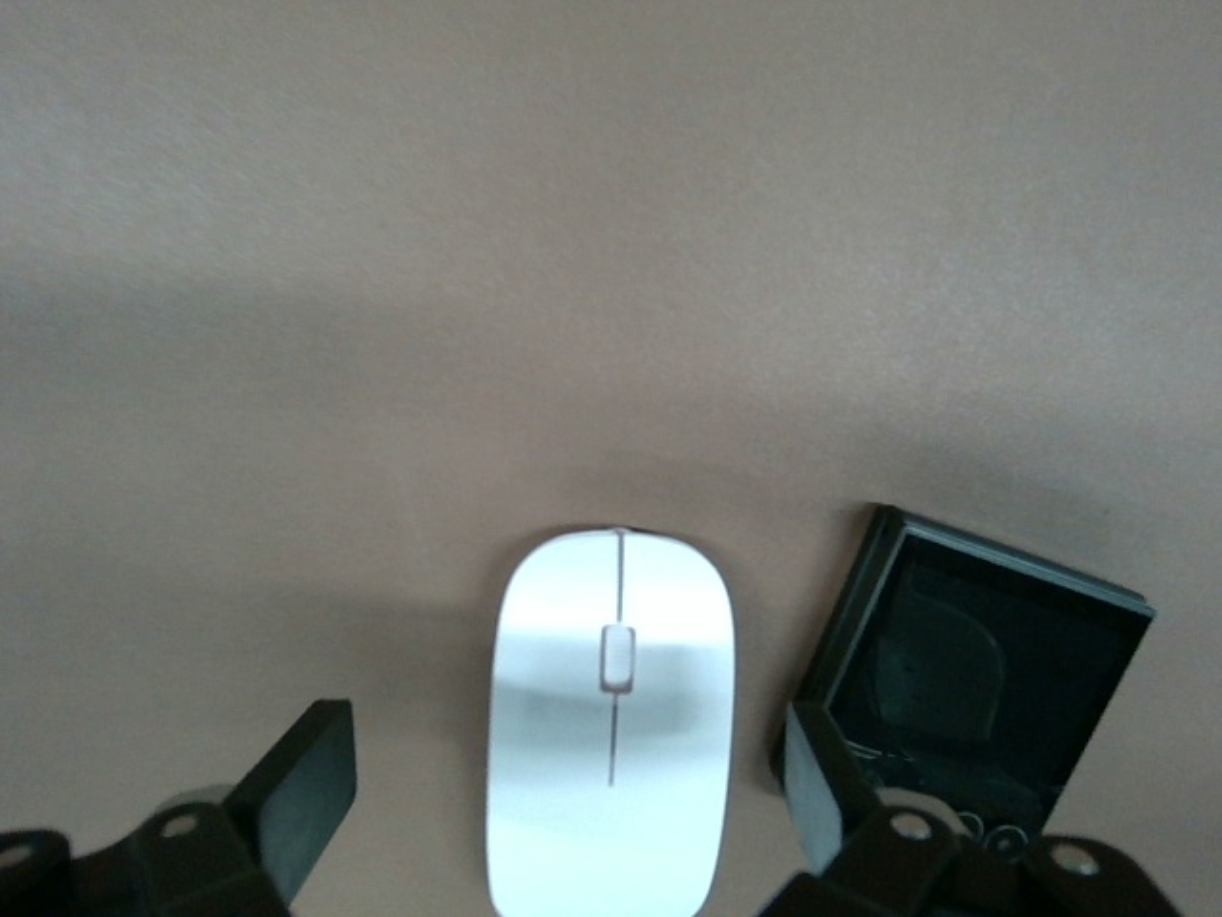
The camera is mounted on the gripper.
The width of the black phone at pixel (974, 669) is 7.5 cm.
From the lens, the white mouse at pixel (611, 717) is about 16.4 cm away.
